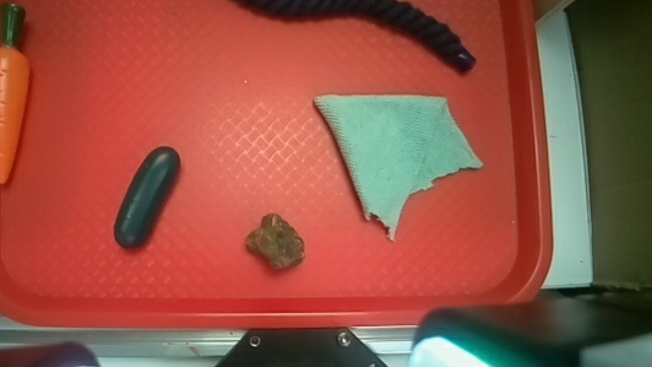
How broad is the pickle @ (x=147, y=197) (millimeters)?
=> 25 mm.
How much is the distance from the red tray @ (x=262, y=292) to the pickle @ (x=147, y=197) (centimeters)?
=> 10.2 cm.
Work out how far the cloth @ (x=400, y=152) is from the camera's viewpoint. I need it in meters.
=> 0.287 m.
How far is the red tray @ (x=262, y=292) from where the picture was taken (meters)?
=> 0.283 m.
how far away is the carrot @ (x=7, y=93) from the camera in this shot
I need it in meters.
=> 0.266 m.
